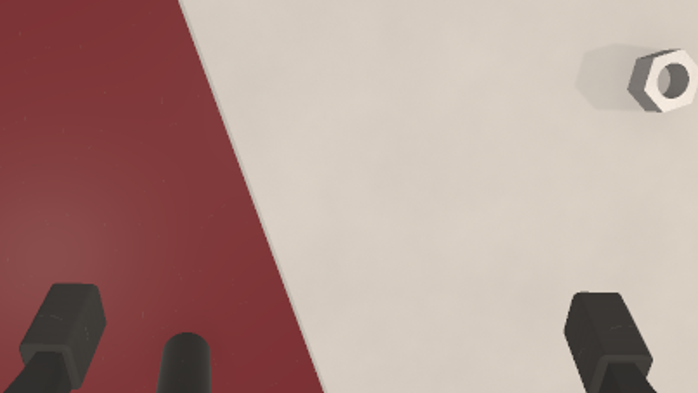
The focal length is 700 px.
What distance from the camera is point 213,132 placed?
1229 millimetres

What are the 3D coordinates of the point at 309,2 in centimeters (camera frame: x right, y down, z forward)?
(-2.2, -10.4, 37.8)

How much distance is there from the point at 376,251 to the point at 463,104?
99 millimetres

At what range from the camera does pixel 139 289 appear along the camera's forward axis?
1.247 metres

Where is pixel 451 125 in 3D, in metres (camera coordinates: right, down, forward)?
(0.059, -0.041, 0.405)

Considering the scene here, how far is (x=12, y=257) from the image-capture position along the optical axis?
3.915 feet

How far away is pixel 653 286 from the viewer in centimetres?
45.0

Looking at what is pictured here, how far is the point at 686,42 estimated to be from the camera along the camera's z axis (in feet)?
1.398

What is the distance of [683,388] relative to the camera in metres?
0.467

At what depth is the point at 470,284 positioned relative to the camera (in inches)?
16.70

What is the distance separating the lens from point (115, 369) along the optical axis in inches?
49.67
